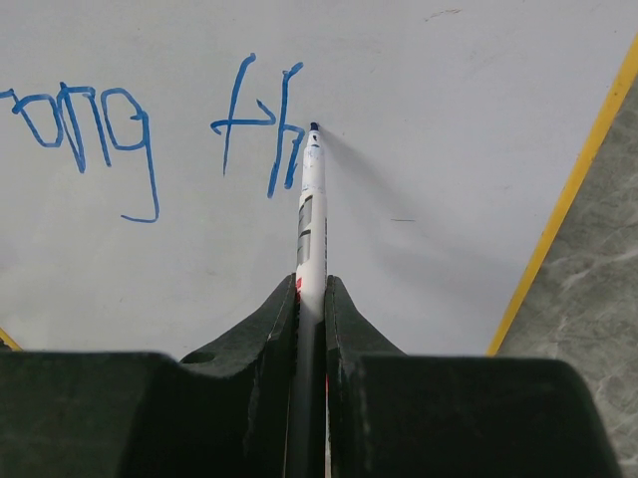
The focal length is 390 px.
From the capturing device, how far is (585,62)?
13.6 cm

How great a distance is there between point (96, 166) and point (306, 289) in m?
0.138

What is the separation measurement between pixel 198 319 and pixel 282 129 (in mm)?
145

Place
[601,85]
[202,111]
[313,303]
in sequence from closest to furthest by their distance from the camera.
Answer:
1. [313,303]
2. [601,85]
3. [202,111]

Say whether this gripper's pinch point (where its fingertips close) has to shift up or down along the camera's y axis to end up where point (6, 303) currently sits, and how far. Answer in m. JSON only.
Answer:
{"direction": "down", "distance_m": 0.026}

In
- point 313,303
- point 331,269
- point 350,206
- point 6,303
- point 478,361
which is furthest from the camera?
point 6,303

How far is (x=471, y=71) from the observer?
5.59 inches

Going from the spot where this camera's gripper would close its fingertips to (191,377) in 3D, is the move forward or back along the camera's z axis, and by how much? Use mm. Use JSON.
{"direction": "back", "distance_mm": 107}

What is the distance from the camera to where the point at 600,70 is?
0.449ft

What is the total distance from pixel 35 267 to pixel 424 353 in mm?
250

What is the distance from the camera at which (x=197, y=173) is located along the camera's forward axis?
0.187m

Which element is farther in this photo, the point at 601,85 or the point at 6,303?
the point at 6,303

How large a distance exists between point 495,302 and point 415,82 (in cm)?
13.6

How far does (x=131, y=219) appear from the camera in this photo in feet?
0.684

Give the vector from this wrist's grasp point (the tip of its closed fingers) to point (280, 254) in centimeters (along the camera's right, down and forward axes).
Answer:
(-2.0, -0.9, 6.3)

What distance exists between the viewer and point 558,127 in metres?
0.152

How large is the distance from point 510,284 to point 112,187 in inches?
8.47

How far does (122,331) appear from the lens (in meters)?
0.268

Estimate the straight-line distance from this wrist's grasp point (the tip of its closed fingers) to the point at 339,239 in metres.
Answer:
0.056

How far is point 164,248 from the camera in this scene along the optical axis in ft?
0.713

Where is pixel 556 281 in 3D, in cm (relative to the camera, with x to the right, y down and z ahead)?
(16.5, 3.2, 27.9)

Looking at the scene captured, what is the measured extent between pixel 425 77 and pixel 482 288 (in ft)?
0.400

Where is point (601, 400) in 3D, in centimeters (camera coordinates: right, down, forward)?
(19.3, 11.5, 27.2)

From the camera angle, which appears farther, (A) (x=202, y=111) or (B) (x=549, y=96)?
(A) (x=202, y=111)

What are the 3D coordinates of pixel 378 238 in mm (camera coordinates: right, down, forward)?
(26, 1, 199)

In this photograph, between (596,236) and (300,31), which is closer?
(300,31)

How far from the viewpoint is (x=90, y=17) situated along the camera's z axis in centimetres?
14.7
